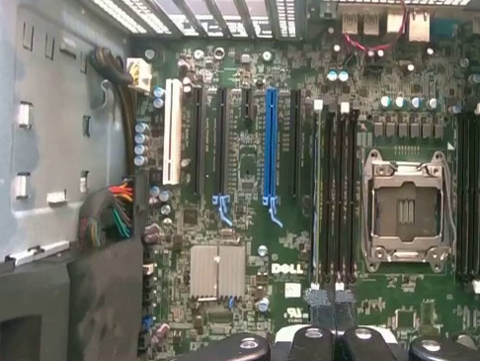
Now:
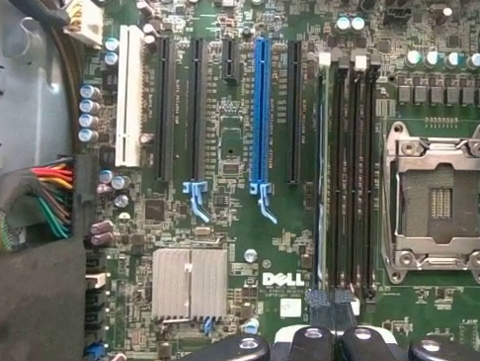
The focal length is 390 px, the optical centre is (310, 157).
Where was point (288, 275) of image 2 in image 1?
[291, 265]
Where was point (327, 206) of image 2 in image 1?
[320, 214]
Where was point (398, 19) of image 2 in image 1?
[373, 73]
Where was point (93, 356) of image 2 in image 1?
[145, 325]
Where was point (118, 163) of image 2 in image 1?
[164, 182]
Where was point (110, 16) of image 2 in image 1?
[156, 69]
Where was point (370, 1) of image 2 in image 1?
[352, 61]
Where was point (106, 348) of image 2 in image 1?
[154, 320]
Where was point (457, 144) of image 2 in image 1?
[418, 167]
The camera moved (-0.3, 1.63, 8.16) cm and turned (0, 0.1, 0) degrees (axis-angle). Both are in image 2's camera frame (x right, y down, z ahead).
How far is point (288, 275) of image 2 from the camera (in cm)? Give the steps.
In image 1: (291, 265)
Lens distortion: small
Without the rotation = (291, 265) rotated by (0, -0.1, 0) degrees = (290, 265)
Parallax in y = 265 - 275 = -10 px
Pixels from centre = 265 - 157 = 108 px
Depth = (focal length * move down - pixels from centre * move ahead) / parallax = (390 * 1.63 - 108 * 8.16) / (-10) = (635.7 - 881.28) / (-10) = -245.58 / (-10) = 24.6 cm
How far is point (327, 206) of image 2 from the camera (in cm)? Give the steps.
In image 1: (320, 214)
Lens distortion: small
Without the rotation = (320, 214) rotated by (0, -0.1, 0) degrees = (319, 214)
Parallax in x = 319 - 327 = -8 px, too small to triangulate
Depth by eye: about 24.6 cm
